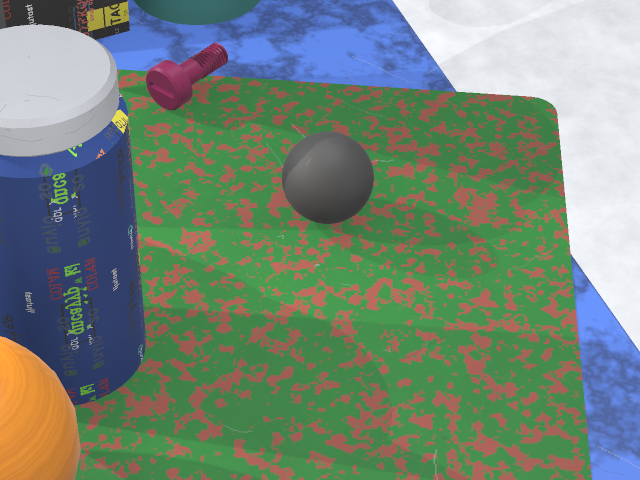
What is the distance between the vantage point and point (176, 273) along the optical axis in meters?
0.57

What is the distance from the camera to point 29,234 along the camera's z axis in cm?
45.4

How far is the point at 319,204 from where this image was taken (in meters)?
0.58

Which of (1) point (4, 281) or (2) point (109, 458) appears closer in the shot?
(1) point (4, 281)

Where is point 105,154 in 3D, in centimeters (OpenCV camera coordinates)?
(-7.0, -2.8, 44.8)

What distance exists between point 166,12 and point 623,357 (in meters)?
0.31

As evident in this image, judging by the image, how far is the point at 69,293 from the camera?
18.68 inches

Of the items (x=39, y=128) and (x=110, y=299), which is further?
(x=110, y=299)

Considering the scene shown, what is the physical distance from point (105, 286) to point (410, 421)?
127 millimetres

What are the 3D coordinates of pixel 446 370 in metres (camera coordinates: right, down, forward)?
(0.050, 0.051, 0.539)

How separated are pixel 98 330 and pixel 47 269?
1.50 inches

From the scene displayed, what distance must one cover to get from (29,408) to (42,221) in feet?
0.20

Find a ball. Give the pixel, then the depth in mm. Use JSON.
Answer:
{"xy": [327, 177], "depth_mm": 574}

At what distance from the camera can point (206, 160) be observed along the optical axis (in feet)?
2.07

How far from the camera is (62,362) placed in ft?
1.63

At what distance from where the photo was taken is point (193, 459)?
1.649 ft

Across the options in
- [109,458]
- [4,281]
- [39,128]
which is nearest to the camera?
[39,128]

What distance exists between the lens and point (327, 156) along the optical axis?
0.57 m
